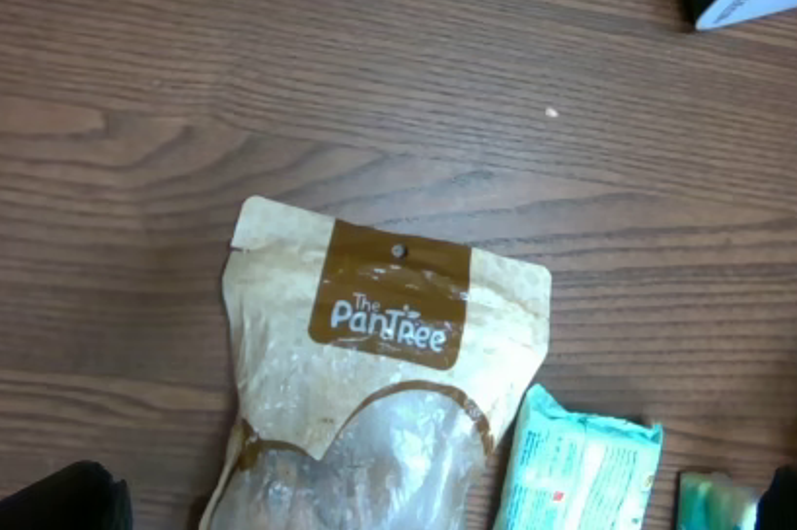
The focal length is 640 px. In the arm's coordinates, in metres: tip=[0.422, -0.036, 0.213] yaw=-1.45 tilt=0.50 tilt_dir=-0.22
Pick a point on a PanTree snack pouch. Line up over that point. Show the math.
PanTree snack pouch: at (392, 324)
Going straight down, the gripper lands at: (342, 358)
Gap right in the image: about 0.023 m
Gap up in the image: about 0.015 m
Image right, in the arm's axes = (cos(yaw), sin(yaw)) = (cos(-1.45), sin(-1.45)) = (0.121, -0.993)
Image up, in the arm's axes = (-sin(yaw), cos(yaw)) = (0.993, 0.121)
Move = gap right * image right + gap up * image up = 0.023 * (0.121, -0.993) + 0.015 * (0.993, 0.121) = (0.018, -0.021) m
Goal = tip + move = (0.422, -0.036) + (0.018, -0.021) = (0.440, -0.057) m
Length of the move = sqrt(0.018^2 + (-0.021)^2) = 0.028 m
Lined up to begin with (within 0.02 m)? 0.028 >= 0.02, so no
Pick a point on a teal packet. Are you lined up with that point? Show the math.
Teal packet: at (583, 464)
Going straight down, the gripper lands at: (342, 358)
Gap right in the image: about 0.117 m
Gap up in the image: about -0.052 m
Image right, in the arm's axes = (cos(yaw), sin(yaw)) = (cos(-1.45), sin(-1.45)) = (0.121, -0.993)
Image up, in the arm's axes = (-sin(yaw), cos(yaw)) = (0.993, 0.121)
Move = gap right * image right + gap up * image up = 0.117 * (0.121, -0.993) + (-0.052) * (0.993, 0.121) = (-0.037, -0.122) m
Goal = tip + move = (0.422, -0.036) + (-0.037, -0.122) = (0.385, -0.158) m
Length of the move = sqrt((-0.037)^2 + (-0.122)^2) = 0.127 m
Lined up (within 0.02 m)? 0.127 >= 0.02, so no
